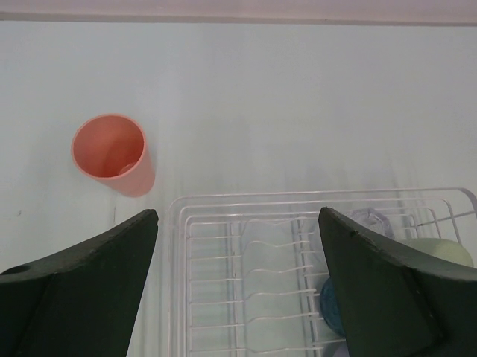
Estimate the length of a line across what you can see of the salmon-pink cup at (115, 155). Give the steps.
Real size ≈ 8.7 cm
Edge pixels: (101, 183), (134, 121)
Size in pixels = √((134 - 101)² + (183 - 121)²) = 70 px
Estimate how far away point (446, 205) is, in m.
0.498
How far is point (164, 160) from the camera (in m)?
0.478
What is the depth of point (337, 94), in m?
0.553
